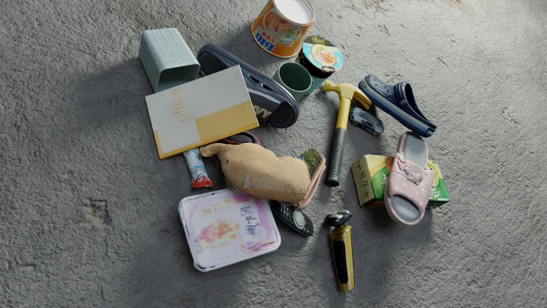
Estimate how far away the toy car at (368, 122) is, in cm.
104.5
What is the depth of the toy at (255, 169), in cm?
74.5
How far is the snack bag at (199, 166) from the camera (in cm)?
78.3
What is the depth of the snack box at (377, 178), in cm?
96.9
